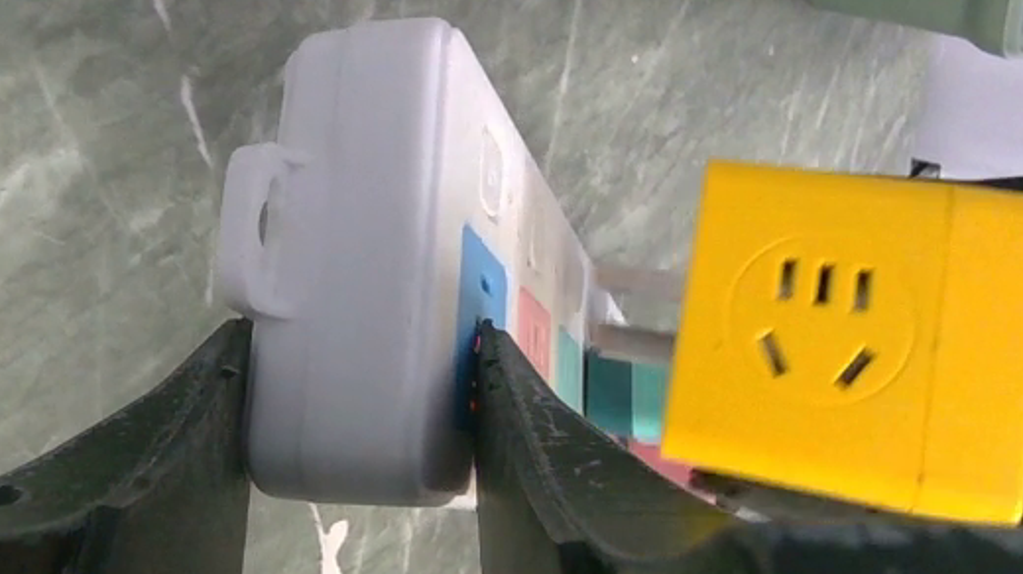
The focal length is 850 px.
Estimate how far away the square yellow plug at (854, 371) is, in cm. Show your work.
Actual size ~ 5.7 cm
Endpoints: (840, 498), (877, 178)
Apparent size = sqrt((877 - 840)**2 + (498 - 178)**2) = 322 px
Depth = focal length * actual size / apparent size = 850 * 5.7 / 322 = 15.0 cm
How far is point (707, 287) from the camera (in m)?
0.160
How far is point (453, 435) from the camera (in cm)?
13.2
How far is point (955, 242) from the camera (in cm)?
14.7
